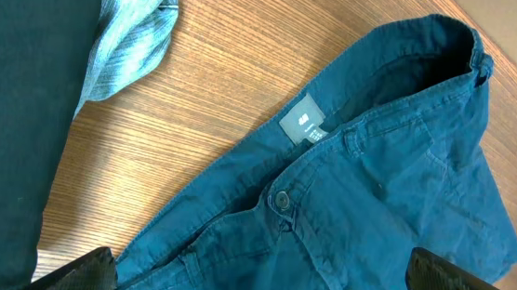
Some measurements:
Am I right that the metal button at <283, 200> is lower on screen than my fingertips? No
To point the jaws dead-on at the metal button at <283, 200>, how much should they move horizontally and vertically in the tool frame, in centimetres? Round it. Right 2 cm / down 6 cm
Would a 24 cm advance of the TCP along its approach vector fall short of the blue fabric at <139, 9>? No
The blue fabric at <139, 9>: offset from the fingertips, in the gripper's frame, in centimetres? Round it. Left 7 cm / up 7 cm / forward 12 cm
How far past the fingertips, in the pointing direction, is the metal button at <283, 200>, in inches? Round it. 5 in
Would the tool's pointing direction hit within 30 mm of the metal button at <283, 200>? No
